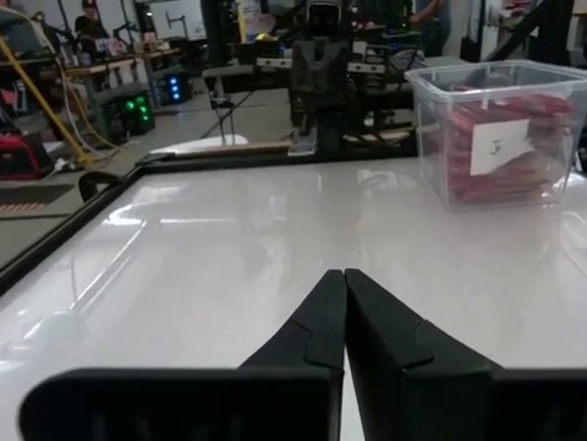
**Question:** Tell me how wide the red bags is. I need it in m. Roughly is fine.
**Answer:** 0.14 meters

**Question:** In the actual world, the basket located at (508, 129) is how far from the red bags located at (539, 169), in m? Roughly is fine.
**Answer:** 0.08 meters

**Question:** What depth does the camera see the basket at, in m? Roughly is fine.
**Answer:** 0.44 meters

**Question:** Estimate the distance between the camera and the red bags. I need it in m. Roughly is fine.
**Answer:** 0.48 meters

